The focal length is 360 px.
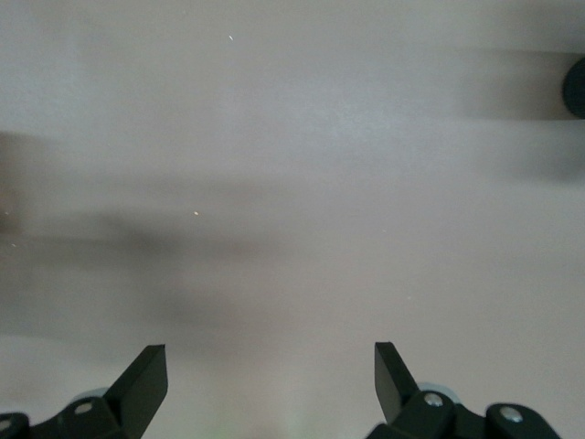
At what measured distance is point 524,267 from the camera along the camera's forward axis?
601 millimetres

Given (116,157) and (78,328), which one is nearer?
(116,157)

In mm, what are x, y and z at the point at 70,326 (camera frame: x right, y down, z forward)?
(-402, 188, 628)

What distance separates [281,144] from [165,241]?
0.830ft

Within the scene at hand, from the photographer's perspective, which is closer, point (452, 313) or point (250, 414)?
point (452, 313)

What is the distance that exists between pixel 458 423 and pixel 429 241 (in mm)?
525

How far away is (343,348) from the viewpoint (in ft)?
2.086

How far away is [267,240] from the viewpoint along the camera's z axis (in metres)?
0.593

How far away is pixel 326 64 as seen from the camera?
0.534 meters

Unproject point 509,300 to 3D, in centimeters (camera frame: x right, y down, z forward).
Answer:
(37.6, 13.9, 61.4)

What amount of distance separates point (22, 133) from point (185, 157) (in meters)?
0.260

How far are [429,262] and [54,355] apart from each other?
693 millimetres

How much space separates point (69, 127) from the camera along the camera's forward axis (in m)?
0.555

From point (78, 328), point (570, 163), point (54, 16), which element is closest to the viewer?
point (54, 16)

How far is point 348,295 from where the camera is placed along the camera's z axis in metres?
0.614

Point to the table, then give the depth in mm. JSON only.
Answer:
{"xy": [270, 370], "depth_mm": 646}

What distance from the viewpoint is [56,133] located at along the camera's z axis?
55.7 cm

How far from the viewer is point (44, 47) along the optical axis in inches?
20.83
